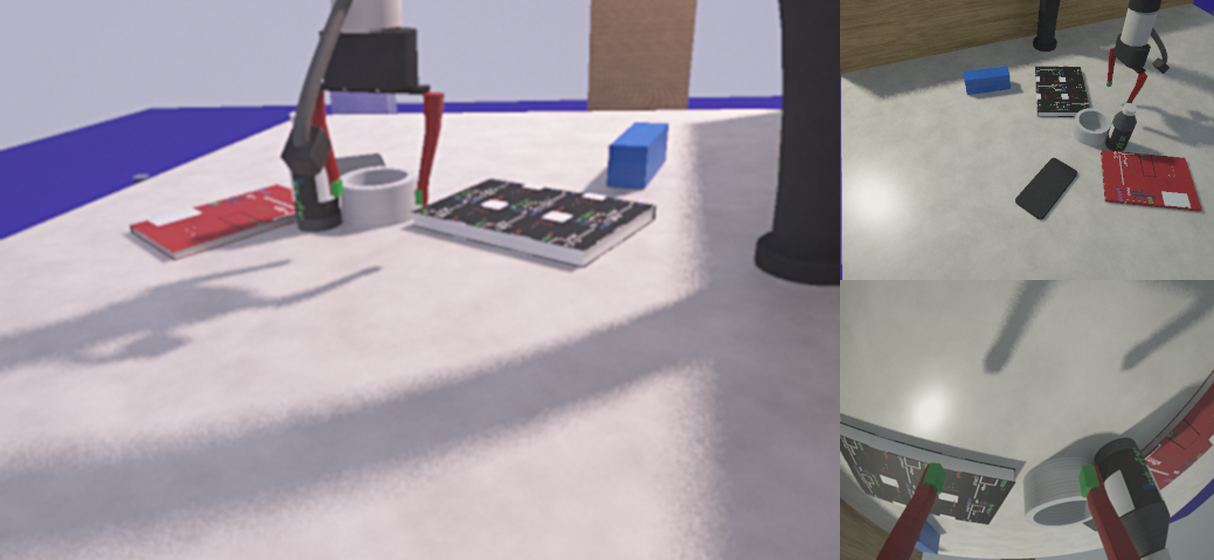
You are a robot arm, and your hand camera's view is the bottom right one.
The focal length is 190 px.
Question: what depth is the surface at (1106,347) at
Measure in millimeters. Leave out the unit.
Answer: 124

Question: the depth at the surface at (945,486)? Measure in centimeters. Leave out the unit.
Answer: 20.0

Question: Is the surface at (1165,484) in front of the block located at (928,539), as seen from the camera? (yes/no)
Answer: Yes

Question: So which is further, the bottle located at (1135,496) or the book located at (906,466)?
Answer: book

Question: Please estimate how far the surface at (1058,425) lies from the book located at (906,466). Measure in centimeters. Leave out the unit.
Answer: 16.4

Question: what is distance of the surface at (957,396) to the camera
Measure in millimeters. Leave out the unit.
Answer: 145

